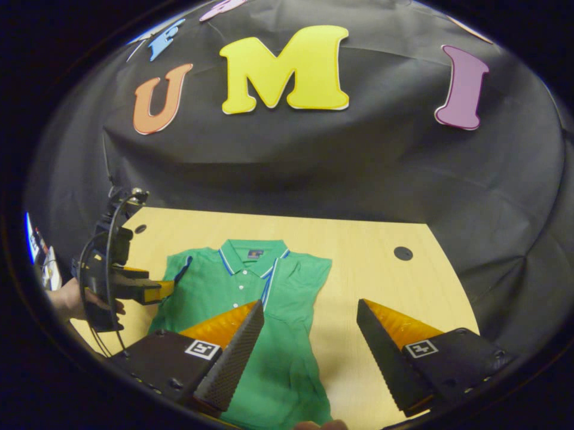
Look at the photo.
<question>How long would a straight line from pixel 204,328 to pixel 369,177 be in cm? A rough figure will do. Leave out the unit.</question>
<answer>52</answer>
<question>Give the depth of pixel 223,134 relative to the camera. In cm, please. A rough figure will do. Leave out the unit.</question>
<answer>49</answer>
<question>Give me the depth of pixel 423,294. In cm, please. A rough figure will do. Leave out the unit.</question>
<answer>30</answer>
